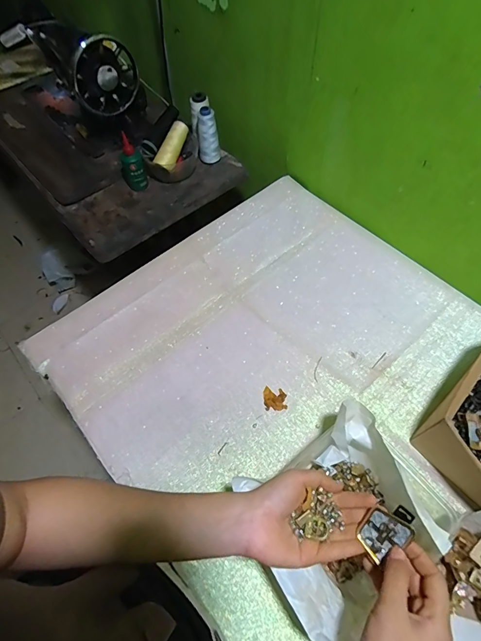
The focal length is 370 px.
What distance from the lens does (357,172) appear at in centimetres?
64.2

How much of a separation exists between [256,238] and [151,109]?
45.9 centimetres

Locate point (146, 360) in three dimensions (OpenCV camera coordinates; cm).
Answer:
(-15.0, 6.3, 58.5)

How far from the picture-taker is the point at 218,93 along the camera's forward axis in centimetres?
81.1

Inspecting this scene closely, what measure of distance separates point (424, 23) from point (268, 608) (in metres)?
0.71

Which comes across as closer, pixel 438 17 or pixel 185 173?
pixel 438 17

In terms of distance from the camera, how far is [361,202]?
0.67 metres

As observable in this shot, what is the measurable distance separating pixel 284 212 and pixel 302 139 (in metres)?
0.14

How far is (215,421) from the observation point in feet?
1.74

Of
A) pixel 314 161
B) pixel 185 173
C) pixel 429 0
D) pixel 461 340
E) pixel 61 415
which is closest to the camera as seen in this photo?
pixel 429 0

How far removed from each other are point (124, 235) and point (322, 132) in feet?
1.35

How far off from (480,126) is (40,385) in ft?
4.57

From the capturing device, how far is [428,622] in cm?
27.9

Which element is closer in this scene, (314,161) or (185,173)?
(314,161)

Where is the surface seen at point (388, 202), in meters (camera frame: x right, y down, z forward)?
(0.256, -0.204, 0.630)

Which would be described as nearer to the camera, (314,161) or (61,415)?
(314,161)

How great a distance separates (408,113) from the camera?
1.679 ft

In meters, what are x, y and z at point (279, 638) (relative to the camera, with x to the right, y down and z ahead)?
(0.043, 0.353, 0.405)

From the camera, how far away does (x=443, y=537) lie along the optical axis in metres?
0.36

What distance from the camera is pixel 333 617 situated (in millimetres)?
349

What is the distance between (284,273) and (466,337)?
0.31 meters

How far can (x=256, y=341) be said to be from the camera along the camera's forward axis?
1.935ft

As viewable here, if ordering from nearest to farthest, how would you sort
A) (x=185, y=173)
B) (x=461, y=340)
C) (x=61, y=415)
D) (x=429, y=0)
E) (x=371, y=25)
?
(x=429, y=0) < (x=371, y=25) < (x=461, y=340) < (x=185, y=173) < (x=61, y=415)
